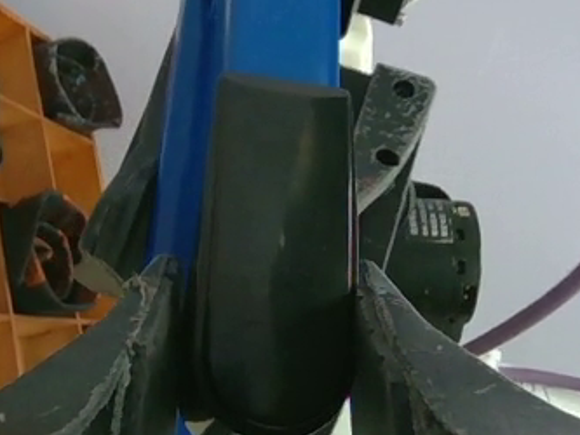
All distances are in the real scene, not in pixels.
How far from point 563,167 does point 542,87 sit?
7.8 cm

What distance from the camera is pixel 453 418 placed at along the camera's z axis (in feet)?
0.249

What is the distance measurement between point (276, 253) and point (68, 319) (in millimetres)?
448

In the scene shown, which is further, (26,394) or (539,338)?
(539,338)

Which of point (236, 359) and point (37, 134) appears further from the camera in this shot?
point (37, 134)

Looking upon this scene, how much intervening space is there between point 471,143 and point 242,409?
630mm

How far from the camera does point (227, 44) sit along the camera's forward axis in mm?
153

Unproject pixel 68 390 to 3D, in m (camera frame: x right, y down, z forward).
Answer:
(-0.025, 0.019, 0.083)

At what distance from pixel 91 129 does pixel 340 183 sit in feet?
1.745

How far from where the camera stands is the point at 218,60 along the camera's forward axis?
15.6 centimetres

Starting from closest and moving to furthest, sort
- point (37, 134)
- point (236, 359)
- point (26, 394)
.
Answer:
point (26, 394), point (236, 359), point (37, 134)

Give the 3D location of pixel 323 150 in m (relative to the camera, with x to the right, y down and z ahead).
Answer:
(0.006, -0.012, 0.138)

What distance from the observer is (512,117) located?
70.7 centimetres

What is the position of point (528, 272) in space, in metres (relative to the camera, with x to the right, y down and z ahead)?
(0.231, 0.052, 0.741)

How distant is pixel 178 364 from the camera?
0.121 metres

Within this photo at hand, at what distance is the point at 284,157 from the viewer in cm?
13.6

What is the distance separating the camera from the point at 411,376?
3.52 inches

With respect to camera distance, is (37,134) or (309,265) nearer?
(309,265)

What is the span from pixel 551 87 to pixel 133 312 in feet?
2.149

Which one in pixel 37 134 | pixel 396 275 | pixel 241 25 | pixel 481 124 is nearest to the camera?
pixel 241 25

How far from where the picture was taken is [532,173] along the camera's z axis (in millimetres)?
717

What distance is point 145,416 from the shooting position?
8.9 centimetres

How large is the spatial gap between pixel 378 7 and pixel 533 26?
464 mm
